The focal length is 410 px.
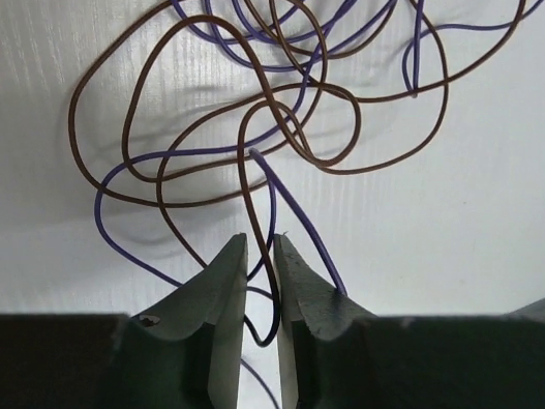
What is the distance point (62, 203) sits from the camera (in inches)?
5.12

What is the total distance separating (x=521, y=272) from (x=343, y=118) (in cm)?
21.0

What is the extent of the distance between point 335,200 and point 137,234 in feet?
0.289

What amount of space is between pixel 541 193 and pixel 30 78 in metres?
0.291

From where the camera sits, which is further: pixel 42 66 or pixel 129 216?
pixel 129 216

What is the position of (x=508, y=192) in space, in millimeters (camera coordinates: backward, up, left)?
(-248, 7, -142)

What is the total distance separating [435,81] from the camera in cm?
18.8

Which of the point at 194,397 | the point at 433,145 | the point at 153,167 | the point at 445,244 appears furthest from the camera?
the point at 445,244

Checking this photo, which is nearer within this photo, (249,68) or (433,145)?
(249,68)

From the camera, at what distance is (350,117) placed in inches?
6.80

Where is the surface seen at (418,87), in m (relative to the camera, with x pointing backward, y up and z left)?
(-0.185, 0.053, -0.065)

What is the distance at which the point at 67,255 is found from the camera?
13.7 centimetres

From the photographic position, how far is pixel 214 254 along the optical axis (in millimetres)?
165

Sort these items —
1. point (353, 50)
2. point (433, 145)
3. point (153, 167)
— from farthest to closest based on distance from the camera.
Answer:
1. point (433, 145)
2. point (353, 50)
3. point (153, 167)

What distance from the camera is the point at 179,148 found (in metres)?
0.142

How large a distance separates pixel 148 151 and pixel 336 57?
8.2cm

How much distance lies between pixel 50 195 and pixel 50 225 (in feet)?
0.035

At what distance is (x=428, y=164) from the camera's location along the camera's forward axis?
8.10 inches

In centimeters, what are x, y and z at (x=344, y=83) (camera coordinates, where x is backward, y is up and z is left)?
(-16.5, 4.9, -2.8)

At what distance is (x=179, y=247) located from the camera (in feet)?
0.514

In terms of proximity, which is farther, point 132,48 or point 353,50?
point 353,50

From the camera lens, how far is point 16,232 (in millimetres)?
126

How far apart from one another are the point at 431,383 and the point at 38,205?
0.433ft
